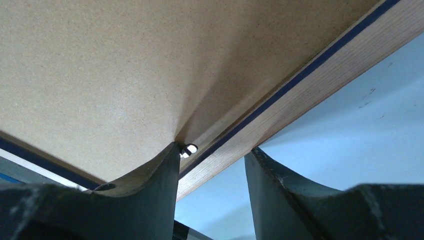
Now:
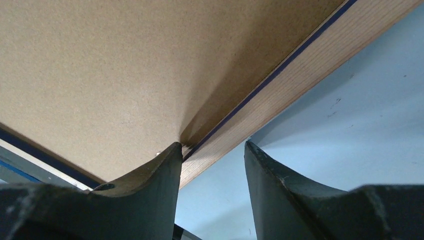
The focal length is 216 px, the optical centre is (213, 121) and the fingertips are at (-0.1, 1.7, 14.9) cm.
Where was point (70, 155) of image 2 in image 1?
[71, 157]
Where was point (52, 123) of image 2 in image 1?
[52, 123]
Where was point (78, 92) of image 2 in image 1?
[86, 88]
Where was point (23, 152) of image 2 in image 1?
[16, 156]
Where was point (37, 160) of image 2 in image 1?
[33, 165]
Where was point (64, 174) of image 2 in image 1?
[61, 177]
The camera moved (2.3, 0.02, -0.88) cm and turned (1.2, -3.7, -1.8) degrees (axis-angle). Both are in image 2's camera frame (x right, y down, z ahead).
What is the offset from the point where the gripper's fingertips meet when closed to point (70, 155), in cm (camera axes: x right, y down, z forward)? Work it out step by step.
In image 1: (71, 157)
Lens distortion: small
Corrected for the turn = (71, 157) rotated by (-1.2, 3.7, 1.8) degrees = (89, 156)
Parallax in x = 89 - 70 = 19 px
Pixels from centre = 89 - 213 = -124 px
Depth = (focal length * move right - pixels from centre * move ahead) / parallax = (216 * 2.3 - (-124) * (-0.88)) / 19 = (496.8 - 109.12) / 19 = 387.68 / 19 = 20.4 cm
Right of the camera ~ -13.7 cm
Down from the camera ~ 3.3 cm
Offset = (right, down, depth) - fingertips = (-13.7, 3.3, 20.4) - (-0.1, 1.7, 14.9) = (-13.6, 1.6, 5.5) cm
If I closed now, would that point be between the fingertips? no
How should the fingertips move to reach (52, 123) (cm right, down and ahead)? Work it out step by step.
In image 1: (52, 123)
Lens distortion: small
Corrected for the turn = (52, 123) rotated by (-1.2, 3.7, 1.8) degrees = (73, 123)
Parallax in x = 73 - 52 = 21 px
Pixels from centre = 73 - 213 = -140 px
Depth = (focal length * move right - pixels from centre * move ahead) / parallax = (216 * 2.3 - (-140) * (-0.88)) / 21 = (496.8 - 123.2) / 21 = 373.6 / 21 = 17.8 cm
Right of the camera ~ -13.5 cm
Down from the camera ~ 0.2 cm
Offset = (right, down, depth) - fingertips = (-13.5, 0.2, 17.8) - (-0.1, 1.7, 14.9) = (-13.4, -1.5, 2.9) cm
If I closed now, would that point be between the fingertips? no
